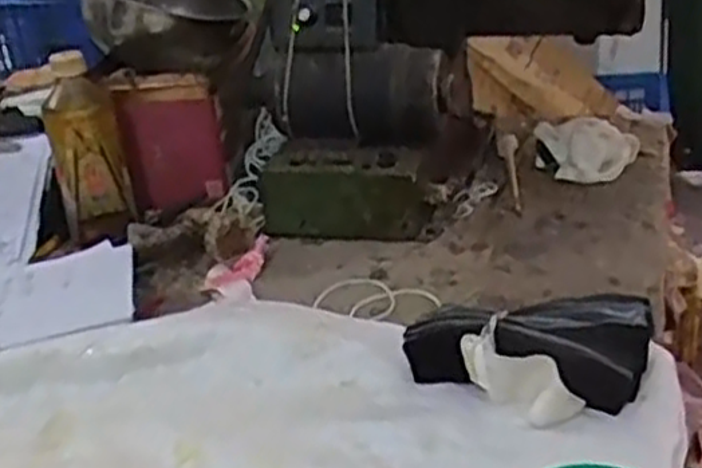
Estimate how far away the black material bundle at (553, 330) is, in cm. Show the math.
Opposite edges: (404, 353), (648, 353)
Real span ≈ 16.4 cm
Span in pixels = 648 - 404 = 244 px
Focal length ≈ 920 px
Depth = focal length × real span / span in pixels = 920 × 16.4 / 244 = 61.8 cm
